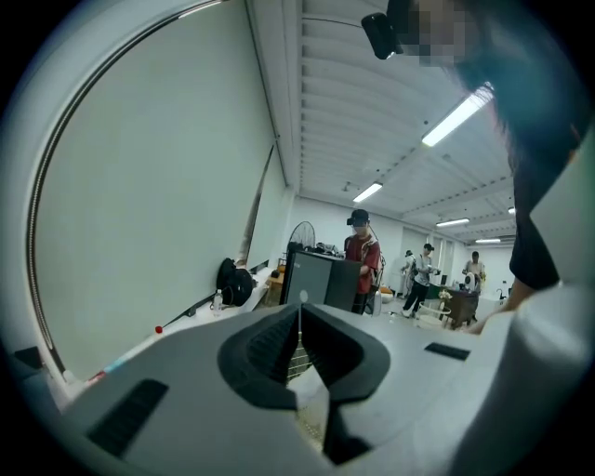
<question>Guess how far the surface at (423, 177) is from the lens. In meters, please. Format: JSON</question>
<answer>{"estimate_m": 2.14}</answer>
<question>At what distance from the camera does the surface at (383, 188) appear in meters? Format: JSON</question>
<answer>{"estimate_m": 3.09}</answer>
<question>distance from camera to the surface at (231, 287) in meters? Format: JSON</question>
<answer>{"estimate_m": 1.17}</answer>
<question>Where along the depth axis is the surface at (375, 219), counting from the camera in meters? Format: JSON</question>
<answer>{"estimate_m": 4.46}</answer>
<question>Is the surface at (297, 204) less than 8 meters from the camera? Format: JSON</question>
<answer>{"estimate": true}</answer>
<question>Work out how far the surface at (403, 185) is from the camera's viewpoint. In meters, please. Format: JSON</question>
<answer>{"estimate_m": 2.67}</answer>
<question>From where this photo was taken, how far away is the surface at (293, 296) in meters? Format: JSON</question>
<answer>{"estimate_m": 1.00}</answer>
